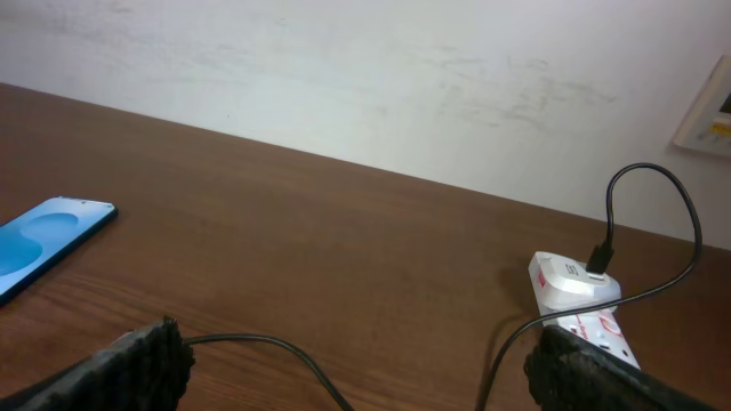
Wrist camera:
- Camera distance of point (551, 90)?
A) 30 in
B) 21 in
- B)
- Camera distance of point (592, 224)?
A) 60 in
B) 37 in
C) 23 in
- C)
- Camera distance of point (312, 373)?
A) 11 in
B) 6 in
- A)
